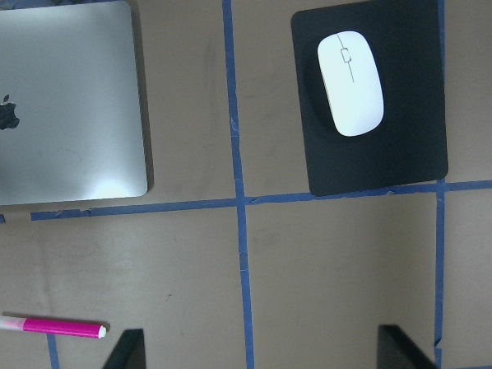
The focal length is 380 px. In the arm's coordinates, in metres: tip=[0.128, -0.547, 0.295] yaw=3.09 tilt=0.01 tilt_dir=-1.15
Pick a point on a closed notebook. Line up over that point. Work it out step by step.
Closed notebook: at (55, 107)
Spot straight below the gripper: (243, 226)
Gap right in the picture ≈ -0.211 m
Gap up in the picture ≈ 0.141 m
Picture right, in the arm's axes = (cos(yaw), sin(yaw)) = (cos(3.09), sin(3.09)) = (-0.999, 0.052)
Picture up, in the arm's axes = (-sin(yaw), cos(yaw)) = (-0.052, -0.999)
Move = gap right × picture right + gap up × picture up = -0.211 × (-0.999, 0.052) + 0.141 × (-0.052, -0.999) = (0.203, -0.152) m
Goal = tip + move = (0.128, -0.547) + (0.203, -0.152) = (0.331, -0.699) m
Distance to move = √(0.203² + (-0.152)²) = 0.254 m
Lined up before the move (within 0.02 m)? 0.254 ≥ 0.02, so no
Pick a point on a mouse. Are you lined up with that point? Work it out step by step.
Mouse: at (351, 83)
Spot straight below the gripper: (243, 226)
Gap right in the picture ≈ 0.118 m
Gap up in the picture ≈ 0.158 m
Picture right, in the arm's axes = (cos(yaw), sin(yaw)) = (cos(3.09), sin(3.09)) = (-0.999, 0.052)
Picture up, in the arm's axes = (-sin(yaw), cos(yaw)) = (-0.052, -0.999)
Move = gap right × picture right + gap up × picture up = 0.118 × (-0.999, 0.052) + 0.158 × (-0.052, -0.999) = (-0.126, -0.152) m
Goal = tip + move = (0.128, -0.547) + (-0.126, -0.152) = (0.002, -0.699) m
Distance to move = √((-0.126)² + (-0.152)²) = 0.197 m
Lined up (within 0.02 m)? 0.197 ≥ 0.02, so no
